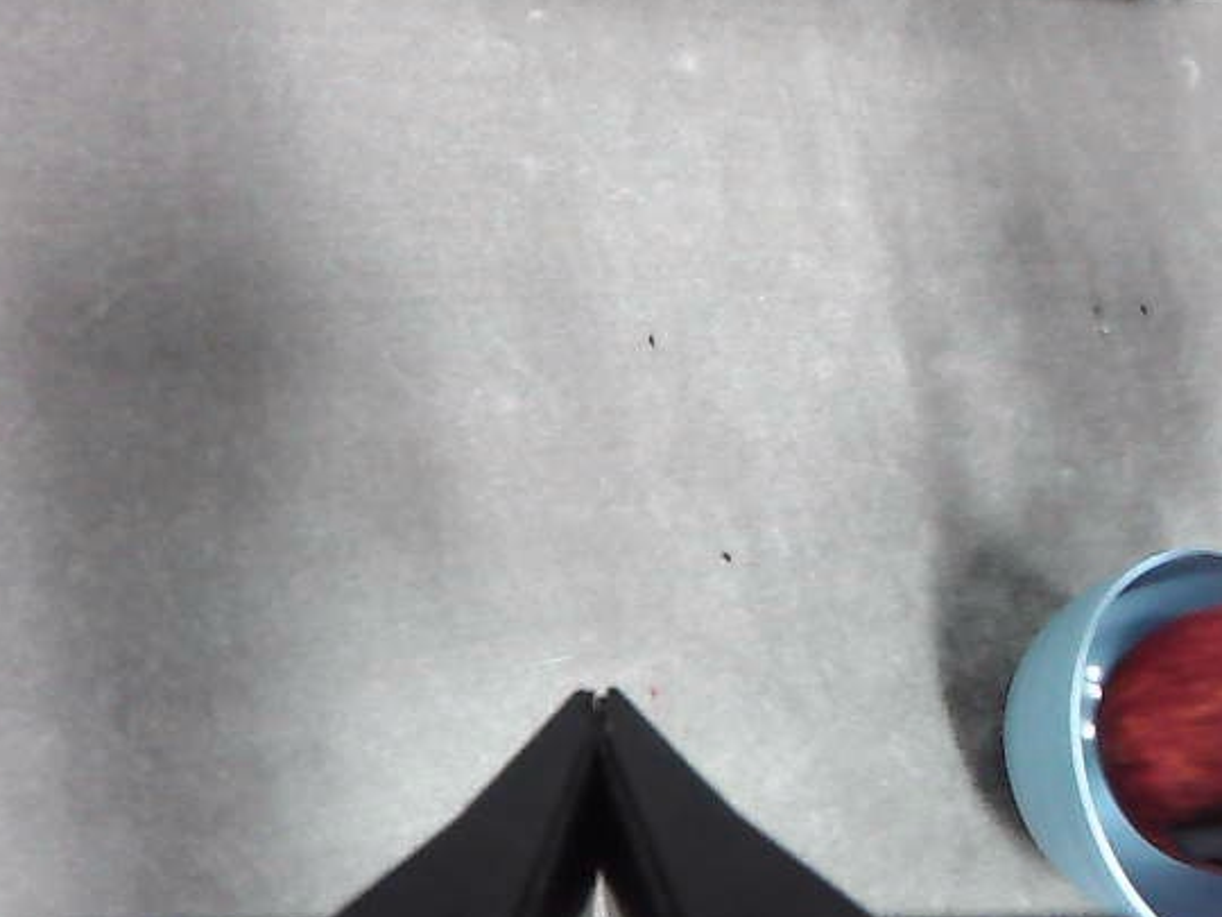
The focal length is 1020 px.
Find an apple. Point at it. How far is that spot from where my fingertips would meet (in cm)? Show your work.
Where the fingertips would meet: pixel (604, 762), depth ≈ 12.3 cm
Apple: pixel (1200, 712), depth ≈ 27.9 cm
Ahead = object depth - fingertip depth = 27.9 - 12.3 = 15.6 cm
Right of the fingertips ≈ 16.2 cm
Down from the fingertips ≈ 2.3 cm
Distance = √(ahead² + right² + down²) = √(15.6² + 16.2² + 2.3²) = 22.6 cm
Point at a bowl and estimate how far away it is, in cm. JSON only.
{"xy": [1073, 818], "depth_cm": 28.2}
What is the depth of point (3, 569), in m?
0.25
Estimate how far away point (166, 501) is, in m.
0.27
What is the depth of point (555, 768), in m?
0.11
